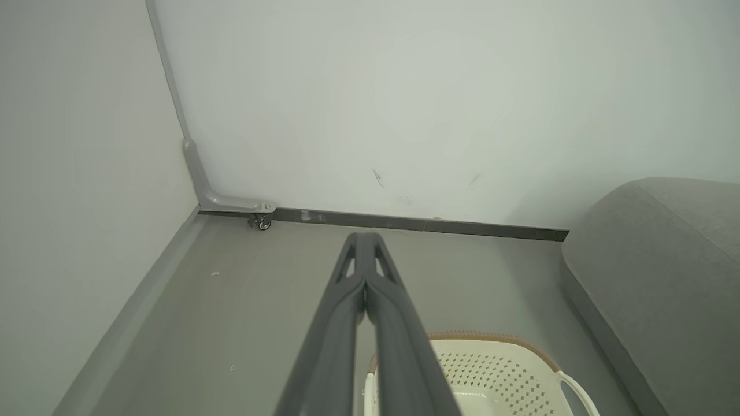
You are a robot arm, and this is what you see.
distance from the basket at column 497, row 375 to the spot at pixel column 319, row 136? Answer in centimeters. 68.2 centimeters
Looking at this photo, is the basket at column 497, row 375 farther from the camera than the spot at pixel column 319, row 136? No
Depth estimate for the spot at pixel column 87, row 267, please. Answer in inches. 18.0 inches
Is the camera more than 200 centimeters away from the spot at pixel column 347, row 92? No
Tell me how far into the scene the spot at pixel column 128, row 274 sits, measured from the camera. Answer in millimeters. 553 millimeters
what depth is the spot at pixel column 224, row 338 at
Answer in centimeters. 59.4 centimeters
